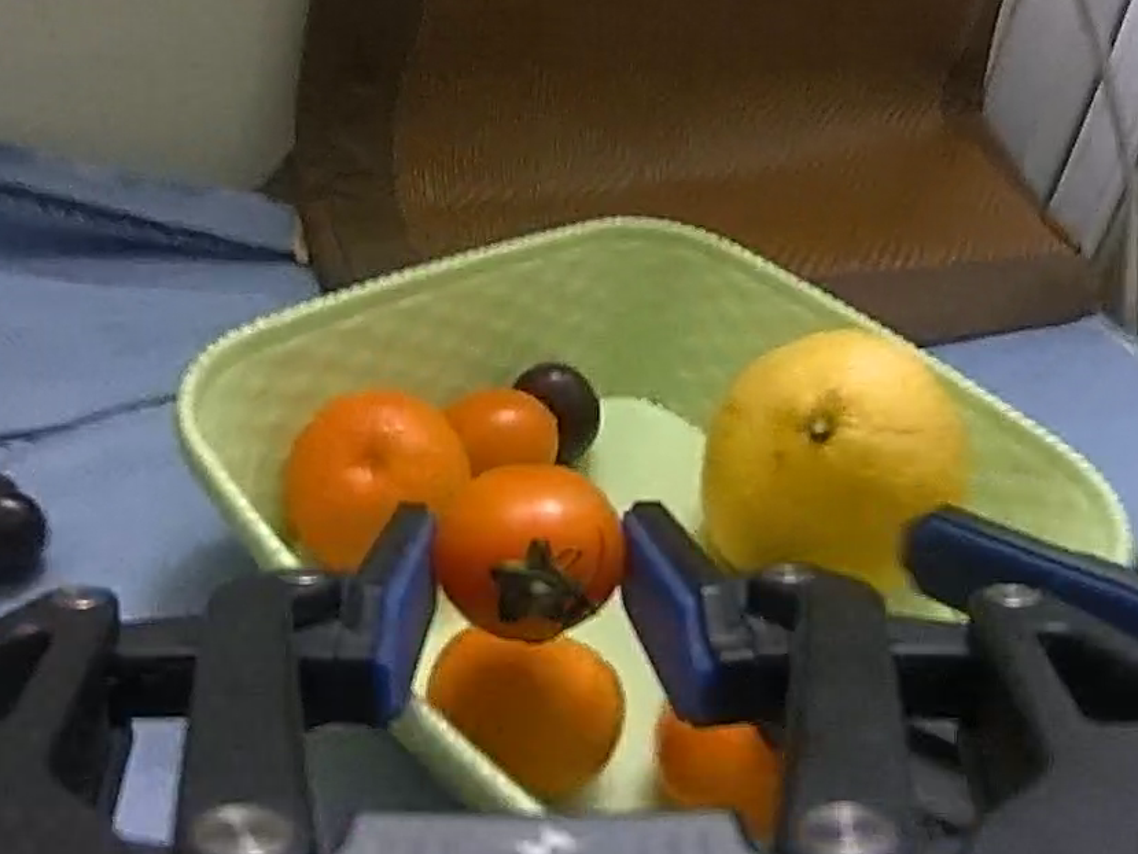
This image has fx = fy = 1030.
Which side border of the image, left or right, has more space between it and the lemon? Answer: left
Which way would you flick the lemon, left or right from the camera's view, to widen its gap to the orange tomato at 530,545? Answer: right
